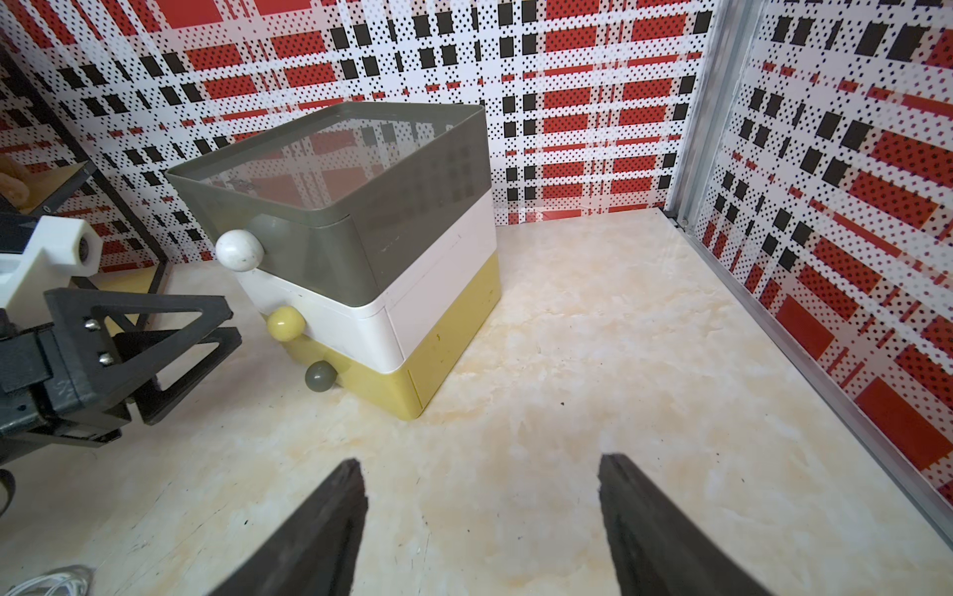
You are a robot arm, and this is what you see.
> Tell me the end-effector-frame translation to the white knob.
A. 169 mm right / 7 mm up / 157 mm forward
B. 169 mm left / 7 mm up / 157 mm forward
B
